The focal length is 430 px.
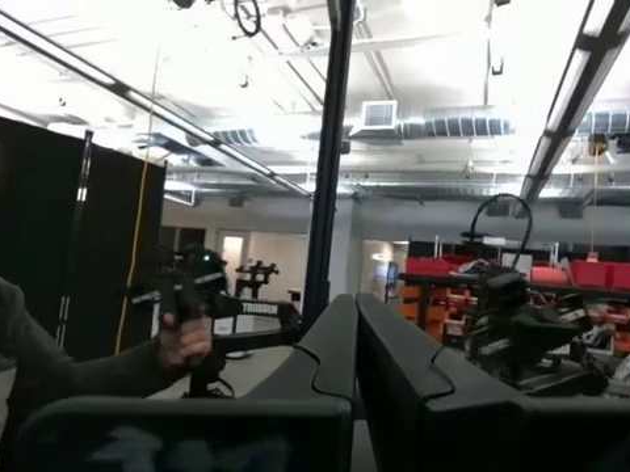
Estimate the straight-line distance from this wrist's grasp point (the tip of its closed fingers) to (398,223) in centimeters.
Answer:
491.4

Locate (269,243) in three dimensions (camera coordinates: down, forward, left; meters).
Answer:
(0.084, 4.929, 0.526)

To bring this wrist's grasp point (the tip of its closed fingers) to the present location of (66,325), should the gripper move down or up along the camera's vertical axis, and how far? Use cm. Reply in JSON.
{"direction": "down", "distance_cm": 45.3}

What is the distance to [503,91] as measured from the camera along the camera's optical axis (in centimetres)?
333.4

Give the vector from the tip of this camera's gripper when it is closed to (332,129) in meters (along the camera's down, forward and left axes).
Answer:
(-0.229, 0.724, -0.025)

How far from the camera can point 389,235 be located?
193.48 inches

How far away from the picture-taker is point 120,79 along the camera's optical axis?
373.2cm

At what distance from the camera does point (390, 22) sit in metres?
2.848

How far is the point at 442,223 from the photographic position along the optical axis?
4838 mm

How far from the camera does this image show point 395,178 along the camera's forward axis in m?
4.734

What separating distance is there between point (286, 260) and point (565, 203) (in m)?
3.067

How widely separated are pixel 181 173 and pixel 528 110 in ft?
12.542

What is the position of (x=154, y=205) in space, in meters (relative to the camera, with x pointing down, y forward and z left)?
(-0.189, 2.586, 0.986)

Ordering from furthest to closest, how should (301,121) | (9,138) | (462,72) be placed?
(301,121) → (462,72) → (9,138)

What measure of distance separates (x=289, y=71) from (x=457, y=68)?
1297mm

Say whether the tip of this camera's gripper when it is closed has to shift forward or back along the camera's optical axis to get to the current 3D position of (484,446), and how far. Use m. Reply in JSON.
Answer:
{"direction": "back", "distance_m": 0.067}

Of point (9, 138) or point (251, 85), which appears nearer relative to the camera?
point (9, 138)

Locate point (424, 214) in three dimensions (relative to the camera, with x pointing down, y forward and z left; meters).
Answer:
(-0.249, 4.895, -1.264)

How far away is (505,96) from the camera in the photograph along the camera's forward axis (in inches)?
134.05

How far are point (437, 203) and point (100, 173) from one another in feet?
12.026

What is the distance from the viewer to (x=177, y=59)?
11.107 feet

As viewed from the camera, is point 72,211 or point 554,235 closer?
point 72,211

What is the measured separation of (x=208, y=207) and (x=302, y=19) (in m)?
2.774

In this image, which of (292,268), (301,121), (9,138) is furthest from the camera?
(292,268)

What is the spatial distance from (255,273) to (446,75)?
9.470ft

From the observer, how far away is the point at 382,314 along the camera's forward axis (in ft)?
0.294
